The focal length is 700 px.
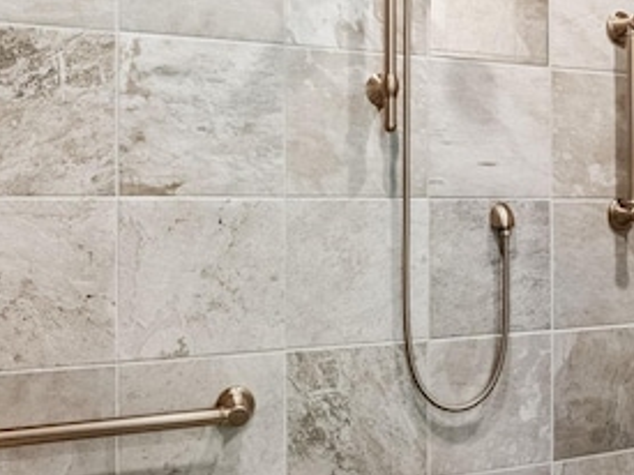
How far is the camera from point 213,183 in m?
1.28

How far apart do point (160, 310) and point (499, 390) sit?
668 millimetres

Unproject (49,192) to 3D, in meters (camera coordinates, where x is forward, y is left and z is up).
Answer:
(1.24, 0.41, 0.07)

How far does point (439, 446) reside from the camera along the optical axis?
138cm

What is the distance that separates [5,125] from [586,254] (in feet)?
3.57

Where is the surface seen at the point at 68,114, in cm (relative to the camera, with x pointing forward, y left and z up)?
(124, 39, 20)

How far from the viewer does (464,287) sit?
137 centimetres

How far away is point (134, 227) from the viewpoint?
126 centimetres

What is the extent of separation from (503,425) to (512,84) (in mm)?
701

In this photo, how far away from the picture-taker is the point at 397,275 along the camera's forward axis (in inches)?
53.1

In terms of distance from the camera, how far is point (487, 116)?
1.37 meters

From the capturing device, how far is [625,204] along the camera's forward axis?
55.3 inches

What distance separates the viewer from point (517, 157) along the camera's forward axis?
139 cm

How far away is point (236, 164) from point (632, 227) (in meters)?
0.84

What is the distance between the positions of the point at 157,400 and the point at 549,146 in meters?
0.89

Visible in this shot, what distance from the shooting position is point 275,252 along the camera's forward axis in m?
1.30

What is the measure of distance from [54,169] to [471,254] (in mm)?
746

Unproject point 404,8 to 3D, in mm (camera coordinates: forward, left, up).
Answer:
(1303, -168, 430)
